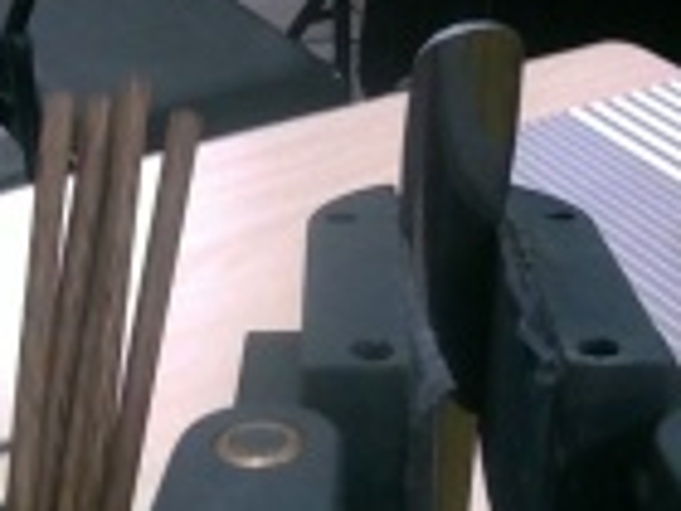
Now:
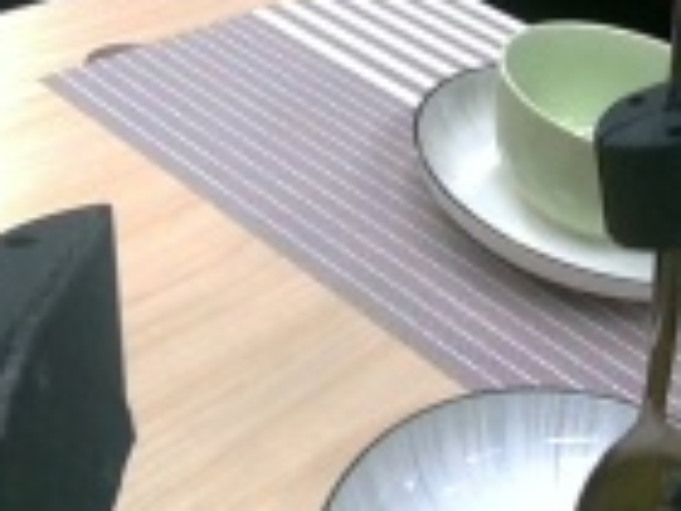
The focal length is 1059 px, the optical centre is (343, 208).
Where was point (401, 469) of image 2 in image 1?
out of view
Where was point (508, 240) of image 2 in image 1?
out of view
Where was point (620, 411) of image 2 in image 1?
out of view
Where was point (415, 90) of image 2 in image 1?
out of view
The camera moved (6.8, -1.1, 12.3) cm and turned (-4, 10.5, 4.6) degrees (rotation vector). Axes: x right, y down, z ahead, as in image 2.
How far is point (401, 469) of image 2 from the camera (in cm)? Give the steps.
Same point in image 1: out of view, so can't triangulate
Estimated depth ≈ 33.2 cm
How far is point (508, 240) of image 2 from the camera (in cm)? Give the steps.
Same point in image 1: out of view, so can't triangulate
Estimated depth ≈ 45.0 cm
